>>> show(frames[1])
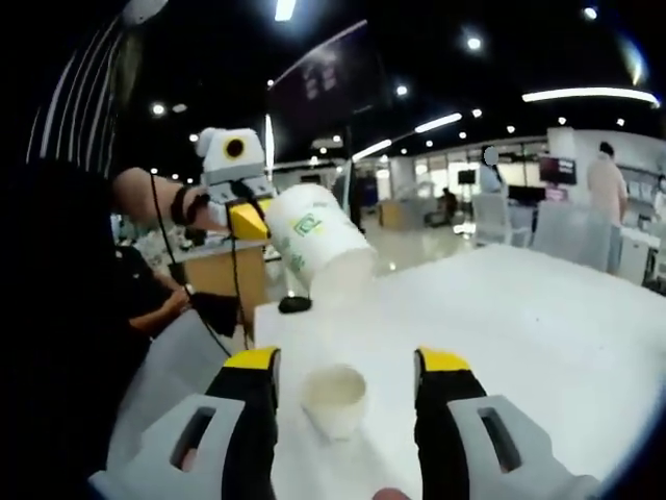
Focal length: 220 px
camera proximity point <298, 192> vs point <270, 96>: point <298, 192>
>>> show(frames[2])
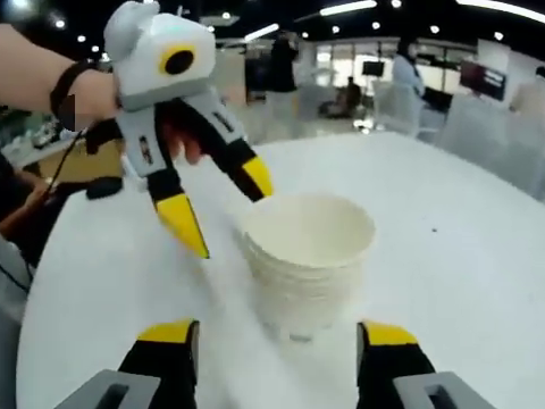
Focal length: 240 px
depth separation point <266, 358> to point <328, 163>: 38.5 cm
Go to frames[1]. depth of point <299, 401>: 28.5 cm
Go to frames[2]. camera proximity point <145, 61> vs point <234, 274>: point <145, 61>
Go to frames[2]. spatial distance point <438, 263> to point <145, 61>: 36.7 cm
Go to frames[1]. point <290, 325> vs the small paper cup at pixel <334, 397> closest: the small paper cup at pixel <334, 397>
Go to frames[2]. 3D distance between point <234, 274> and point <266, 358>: 10.4 cm
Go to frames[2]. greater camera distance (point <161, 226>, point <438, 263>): point <161, 226>
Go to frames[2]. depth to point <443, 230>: 31.4 cm
